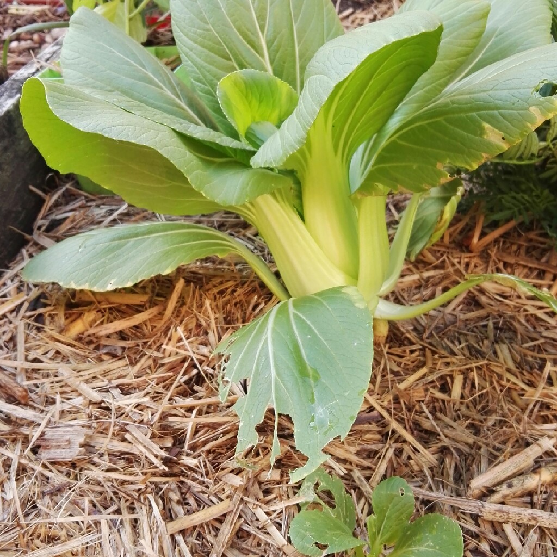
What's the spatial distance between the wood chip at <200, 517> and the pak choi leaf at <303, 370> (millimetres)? 113mm.
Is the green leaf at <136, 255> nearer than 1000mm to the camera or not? Yes.
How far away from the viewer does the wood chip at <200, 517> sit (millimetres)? 459mm.
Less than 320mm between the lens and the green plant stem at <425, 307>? No.
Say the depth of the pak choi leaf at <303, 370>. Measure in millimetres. 429mm.
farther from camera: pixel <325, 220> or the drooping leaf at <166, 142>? Pixel <325, 220>.
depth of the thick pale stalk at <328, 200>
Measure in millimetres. 499mm.
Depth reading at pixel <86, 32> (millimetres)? 515mm.
